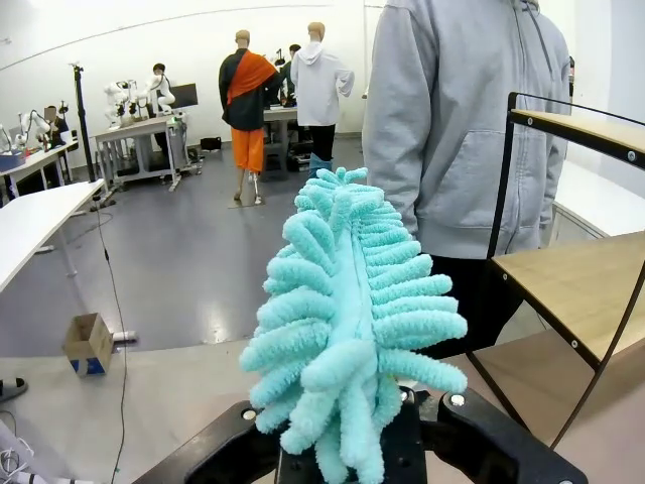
Q: The point at (x=183, y=360) to the point at (x=123, y=208), how far in centimeters?
A: 258
Q: I'm trying to figure out if the point at (x=275, y=401) or the point at (x=183, y=360) is closer to the camera. Which?
A: point at (x=275, y=401)
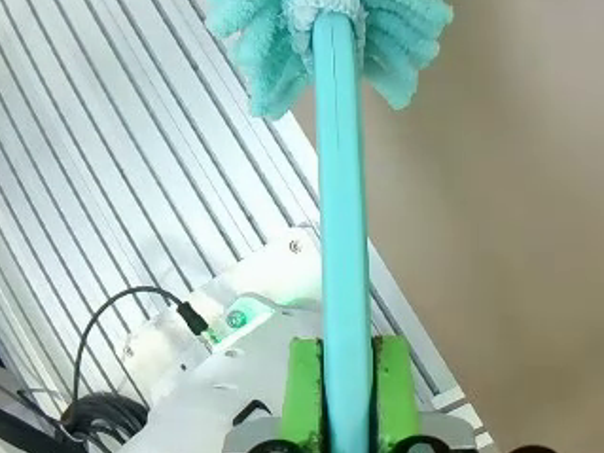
Q: The point at (x=372, y=0) to the point at (x=260, y=433), how far in centimeters?
A: 10
Q: I'm trying to figure out if the point at (x=372, y=0) or the point at (x=260, y=433) is closer to the camera. Which?
A: point at (x=260, y=433)
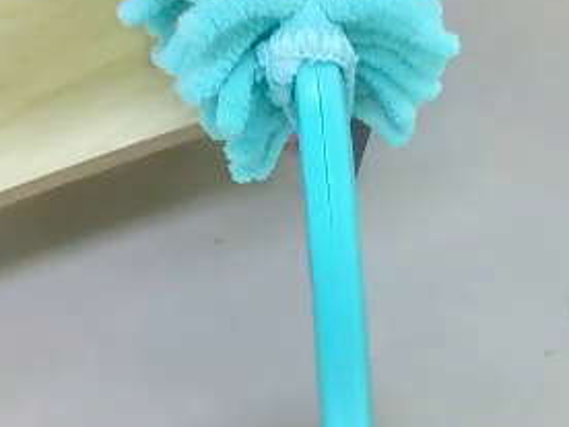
Q: The point at (x=52, y=275) to the point at (x=543, y=368), how far in centimeters?
A: 27
Q: I'm trying to figure out if the point at (x=137, y=54) or the point at (x=483, y=380) is closer to the camera. Which?
A: point at (x=137, y=54)
